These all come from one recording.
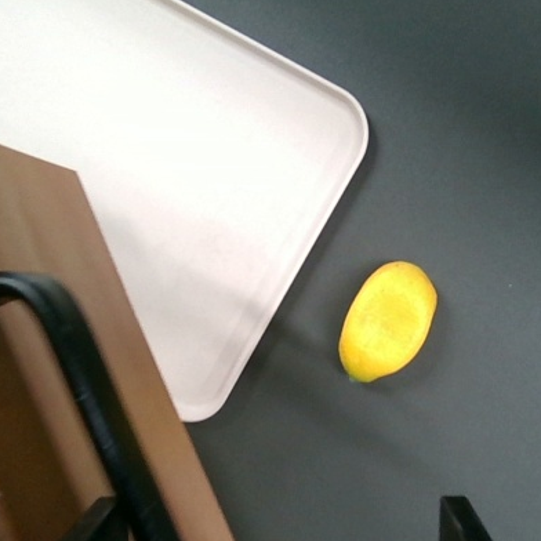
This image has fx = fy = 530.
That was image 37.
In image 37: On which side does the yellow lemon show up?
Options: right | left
right
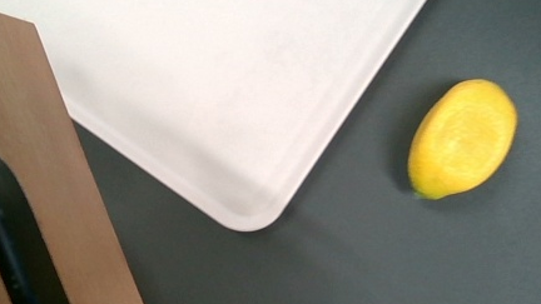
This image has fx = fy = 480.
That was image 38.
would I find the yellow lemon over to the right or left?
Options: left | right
right
